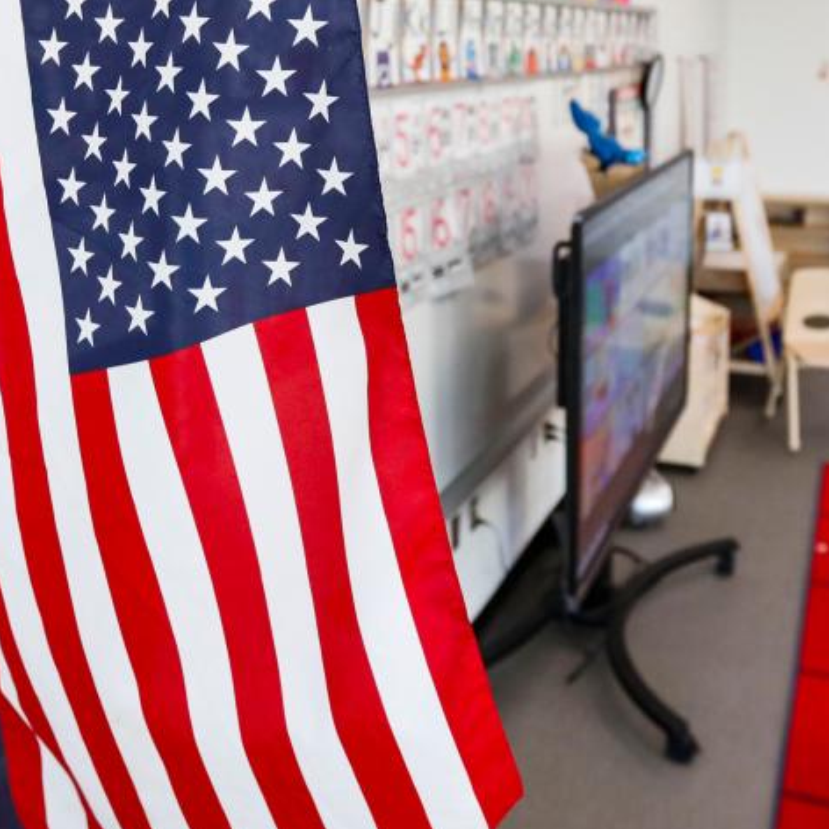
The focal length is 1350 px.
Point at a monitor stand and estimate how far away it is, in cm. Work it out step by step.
Location: (615, 626)
Edge pixels: (480, 648), (733, 575)
Size in the image = √((733 - 480)² + (648 - 575)²) = 263 px
Physical size ≈ 66.5 cm
Depth = focal length · physical size / size in the image = 1350 · 66.5 / 263 = 341.3 cm
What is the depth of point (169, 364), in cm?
120.2
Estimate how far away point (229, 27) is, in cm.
116.2
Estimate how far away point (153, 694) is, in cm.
124.1
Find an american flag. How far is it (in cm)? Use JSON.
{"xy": [178, 403], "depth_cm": 120.6}
